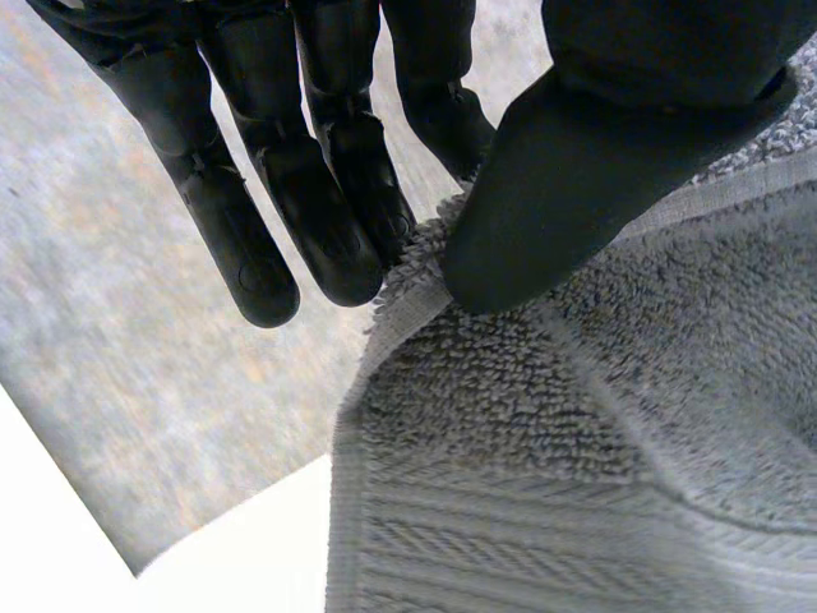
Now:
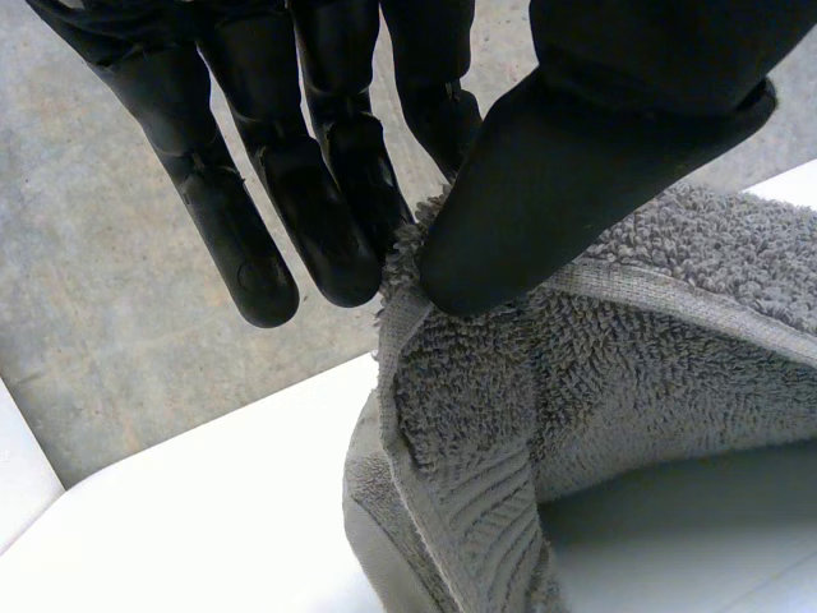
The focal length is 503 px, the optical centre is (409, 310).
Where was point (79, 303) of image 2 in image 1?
[129, 395]
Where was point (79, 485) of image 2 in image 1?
[146, 570]
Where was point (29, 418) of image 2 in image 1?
[94, 510]
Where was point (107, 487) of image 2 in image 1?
[177, 572]
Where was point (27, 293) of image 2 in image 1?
[80, 391]
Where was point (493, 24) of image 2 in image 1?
[490, 79]
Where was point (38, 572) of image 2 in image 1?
out of view
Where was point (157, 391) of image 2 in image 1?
[211, 469]
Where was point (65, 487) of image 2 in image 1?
[134, 572]
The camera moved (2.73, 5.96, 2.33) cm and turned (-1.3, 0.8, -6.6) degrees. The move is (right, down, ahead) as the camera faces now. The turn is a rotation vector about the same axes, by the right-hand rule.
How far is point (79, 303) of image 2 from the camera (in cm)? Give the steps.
In image 1: (129, 395)
Lens distortion: small
Corrected for the turn = (129, 395) rotated by (1.3, -0.8, 6.6) degrees = (113, 351)
Disparity in y = 351 - 303 = 48 px
Pixels from centre = 351 - 310 = 41 px
Depth = (focal length * move down - pixels from centre * move ahead) / disparity = (503 * 5.96 - 41 * 2.33) / 48 = (2997.88 - 95.53) / 48 = 2902.35 / 48 = 60.5 cm
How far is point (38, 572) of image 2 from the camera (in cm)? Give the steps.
In image 1: out of view, so can't triangulate
Depth ~ 40.4 cm
